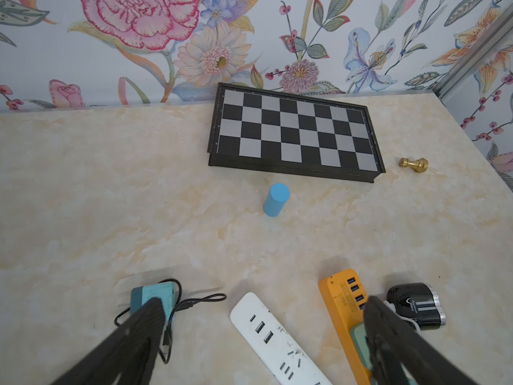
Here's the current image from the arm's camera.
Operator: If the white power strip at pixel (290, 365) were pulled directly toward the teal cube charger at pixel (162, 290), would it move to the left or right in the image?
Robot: left
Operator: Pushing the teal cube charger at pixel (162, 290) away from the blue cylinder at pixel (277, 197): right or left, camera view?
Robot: left
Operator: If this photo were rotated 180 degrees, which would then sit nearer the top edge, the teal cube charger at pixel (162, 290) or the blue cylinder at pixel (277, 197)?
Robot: the teal cube charger
